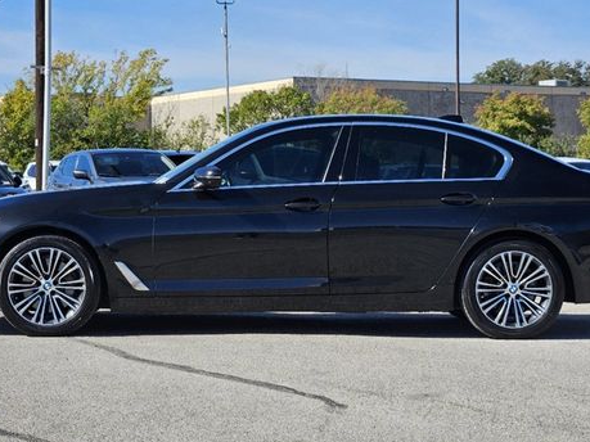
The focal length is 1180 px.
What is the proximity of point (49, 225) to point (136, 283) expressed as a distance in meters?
0.76

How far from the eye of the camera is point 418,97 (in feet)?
246

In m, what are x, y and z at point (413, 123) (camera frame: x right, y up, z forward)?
(0.87, 0.72, 8.72)

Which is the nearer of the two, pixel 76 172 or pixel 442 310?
pixel 442 310

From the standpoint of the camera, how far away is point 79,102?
54138 mm

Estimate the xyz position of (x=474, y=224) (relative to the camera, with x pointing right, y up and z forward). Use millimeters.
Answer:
(1296, -23, 8516)

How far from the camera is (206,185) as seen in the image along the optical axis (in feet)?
27.9

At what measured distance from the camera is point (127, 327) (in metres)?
9.14

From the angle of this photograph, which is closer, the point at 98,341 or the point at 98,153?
the point at 98,341

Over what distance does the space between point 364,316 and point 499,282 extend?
171 centimetres

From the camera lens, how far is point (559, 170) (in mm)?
8721

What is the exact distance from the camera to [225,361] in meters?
7.50

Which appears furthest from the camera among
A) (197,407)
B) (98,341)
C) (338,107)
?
(338,107)

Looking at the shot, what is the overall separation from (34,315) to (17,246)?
0.52 meters

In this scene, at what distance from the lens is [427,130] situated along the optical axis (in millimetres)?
8729

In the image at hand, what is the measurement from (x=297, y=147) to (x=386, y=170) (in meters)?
0.67

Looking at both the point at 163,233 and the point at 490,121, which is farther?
the point at 490,121

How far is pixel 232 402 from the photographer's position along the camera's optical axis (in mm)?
6262

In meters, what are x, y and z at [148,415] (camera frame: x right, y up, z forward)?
(-0.74, -0.98, 5.97)

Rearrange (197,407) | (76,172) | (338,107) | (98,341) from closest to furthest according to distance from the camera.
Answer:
1. (197,407)
2. (98,341)
3. (76,172)
4. (338,107)

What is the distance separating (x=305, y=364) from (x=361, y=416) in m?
1.51

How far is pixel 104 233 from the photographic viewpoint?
853 cm

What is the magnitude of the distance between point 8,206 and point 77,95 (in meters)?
52.5
